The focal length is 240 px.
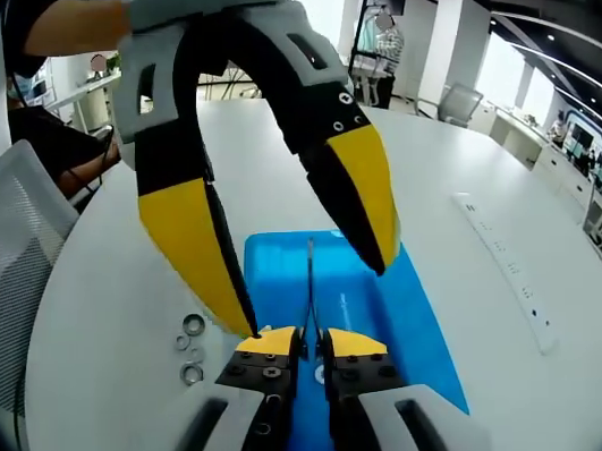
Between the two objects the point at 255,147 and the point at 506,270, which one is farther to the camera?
the point at 255,147

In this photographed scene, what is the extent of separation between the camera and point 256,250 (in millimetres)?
171

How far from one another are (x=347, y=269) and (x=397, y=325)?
0.222ft

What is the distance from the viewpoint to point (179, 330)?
163 millimetres

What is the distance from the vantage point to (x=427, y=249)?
0.248 metres

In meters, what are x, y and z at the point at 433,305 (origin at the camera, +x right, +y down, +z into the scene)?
(0.127, 0.078, 0.197)

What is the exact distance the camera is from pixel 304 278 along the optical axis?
20.6 cm

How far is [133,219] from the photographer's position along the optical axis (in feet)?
0.795

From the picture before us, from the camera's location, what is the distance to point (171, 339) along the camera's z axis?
0.156m

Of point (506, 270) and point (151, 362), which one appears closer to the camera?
point (151, 362)

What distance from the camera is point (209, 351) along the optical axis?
0.507 ft

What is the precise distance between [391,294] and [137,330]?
0.217 m

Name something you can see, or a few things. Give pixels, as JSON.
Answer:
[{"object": "tweezers", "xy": [310, 279]}]

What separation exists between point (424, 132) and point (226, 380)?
68.7cm

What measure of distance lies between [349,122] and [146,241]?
24.2 cm

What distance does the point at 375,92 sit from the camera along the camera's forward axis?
2077mm

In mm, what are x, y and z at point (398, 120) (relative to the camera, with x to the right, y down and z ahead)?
(273, -297, 592)

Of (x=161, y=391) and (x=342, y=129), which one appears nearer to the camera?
(x=342, y=129)
